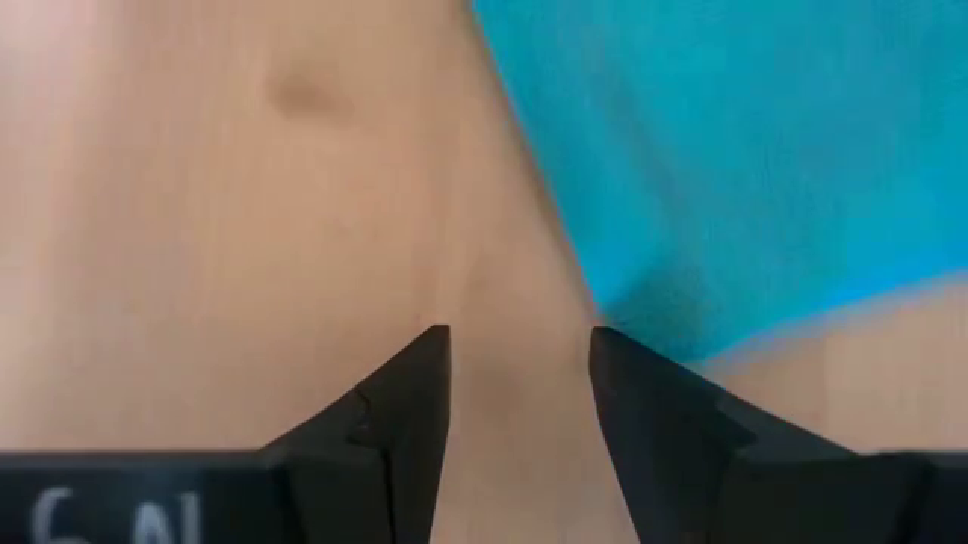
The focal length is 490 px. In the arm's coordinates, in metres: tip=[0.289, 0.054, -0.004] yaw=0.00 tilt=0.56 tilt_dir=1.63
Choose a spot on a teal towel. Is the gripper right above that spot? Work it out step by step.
Teal towel: pixel (744, 126)
Going straight down, the gripper lands at: (529, 354)
Error right in the image ≈ 0.051 m
Error up in the image ≈ 0.053 m
Image right, in the arm's axes = (cos(yaw), sin(yaw)) = (cos(0.00), sin(0.00)) = (1.000, 0.000)
Image up, in the arm's axes = (-sin(yaw), cos(yaw)) = (0.000, 1.000)
Move = error right × image right + error up × image up = 0.051 × (1.000, 0.000) + 0.053 × (0.000, 1.000) = (0.051, 0.053) m
Goal = tip + move = (0.289, 0.054) + (0.051, 0.053) = (0.340, 0.107) m
Distance to move = √(0.051² + 0.053²) = 0.074 m
Lined up (within 0.02 m)? 0.074 ≥ 0.02, so no
